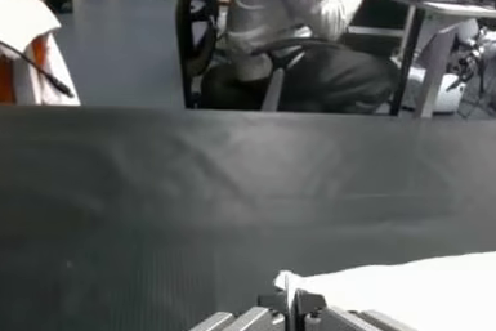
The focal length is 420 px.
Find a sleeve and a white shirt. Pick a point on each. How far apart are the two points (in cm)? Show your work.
Sleeve: pixel (326, 7), depth ≈ 127.0 cm
White shirt: pixel (289, 4), depth ≈ 133.1 cm
Difference across the image ≈ 11.6 cm
Depth difference = 133.1 − 127.0 = 6.1 cm
Distance = √(difference across the image² + depth difference²) = √(11.6² + 6.1²) = 13.1 cm
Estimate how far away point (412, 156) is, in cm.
40.0
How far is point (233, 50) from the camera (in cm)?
145.7
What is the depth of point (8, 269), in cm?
23.9
